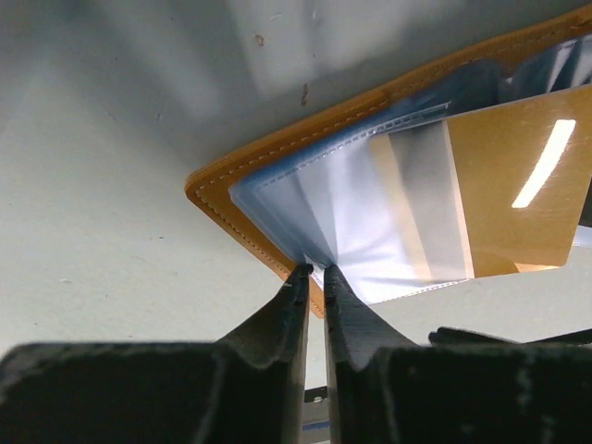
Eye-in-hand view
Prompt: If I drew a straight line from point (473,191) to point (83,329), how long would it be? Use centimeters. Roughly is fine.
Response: 16

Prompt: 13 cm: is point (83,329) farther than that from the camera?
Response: yes

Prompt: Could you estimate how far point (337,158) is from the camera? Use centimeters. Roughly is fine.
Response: 11

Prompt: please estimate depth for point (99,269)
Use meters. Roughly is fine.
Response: 0.14

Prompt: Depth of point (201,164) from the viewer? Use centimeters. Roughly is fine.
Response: 11

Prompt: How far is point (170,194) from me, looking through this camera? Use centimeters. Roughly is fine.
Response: 12

